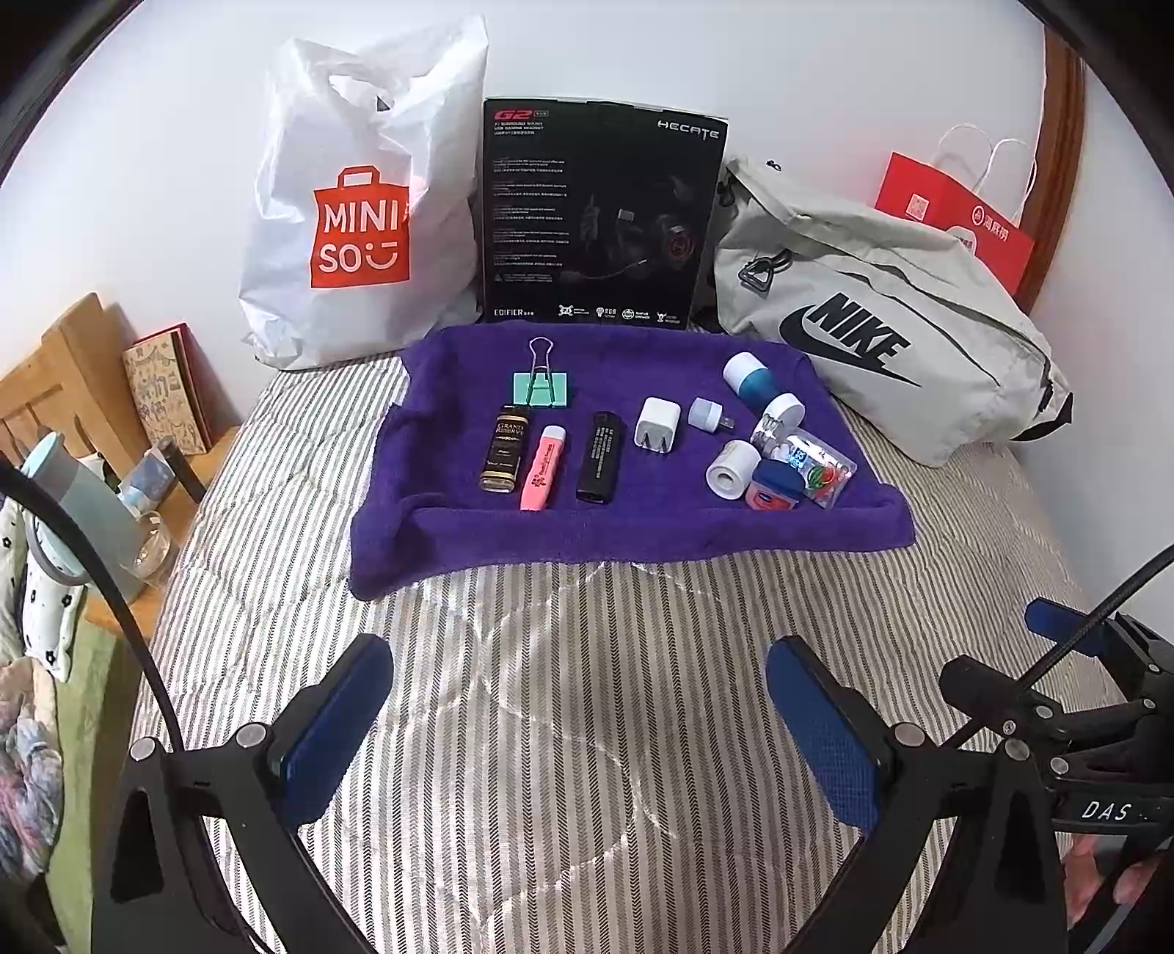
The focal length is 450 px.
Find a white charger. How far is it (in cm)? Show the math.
Location: (657, 426)
Edges: (650, 450), (665, 399)
Apparent span = sqrt((665 - 650)^2 + (450 - 399)^2) = 53 px
Physical span: about 3.9 cm
Depth = focal length * physical span / apparent span = 450 * 3.9 / 53 = 33.1 cm
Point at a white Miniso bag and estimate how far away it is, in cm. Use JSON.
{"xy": [360, 213], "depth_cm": 25.8}
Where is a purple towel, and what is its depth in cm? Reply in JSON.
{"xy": [661, 514], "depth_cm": 24.6}
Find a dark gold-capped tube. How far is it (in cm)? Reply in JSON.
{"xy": [507, 457], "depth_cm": 29.5}
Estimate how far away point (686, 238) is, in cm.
36.0
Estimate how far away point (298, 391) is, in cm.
35.6
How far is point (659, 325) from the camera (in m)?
0.436
